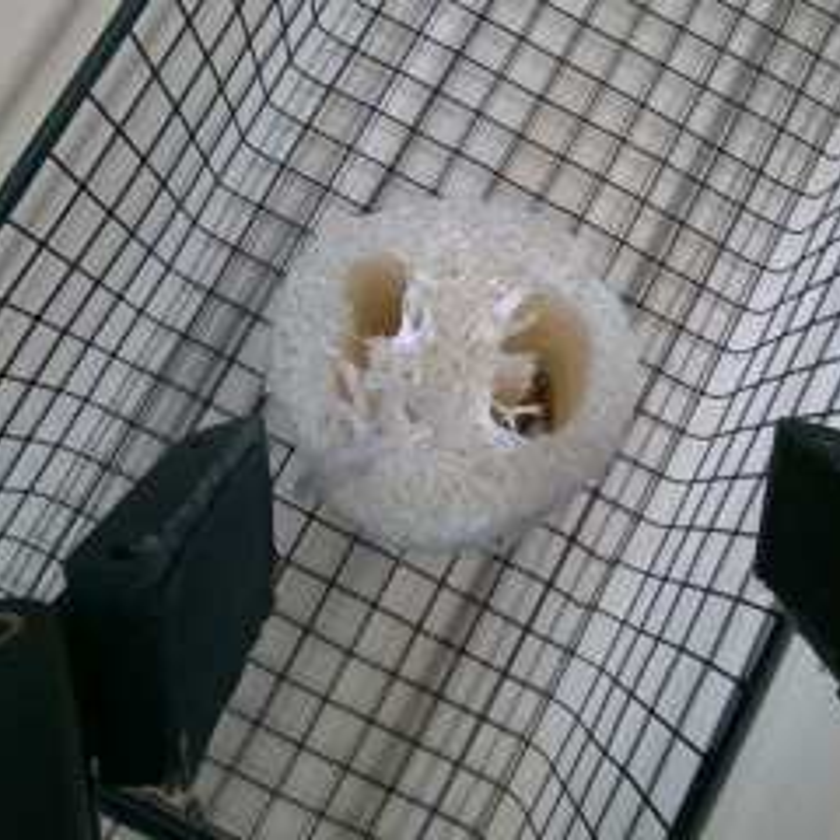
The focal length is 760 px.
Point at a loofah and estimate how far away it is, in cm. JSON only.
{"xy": [453, 344], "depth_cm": 12.5}
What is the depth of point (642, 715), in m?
0.199
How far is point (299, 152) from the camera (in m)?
0.205
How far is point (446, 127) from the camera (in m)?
0.210
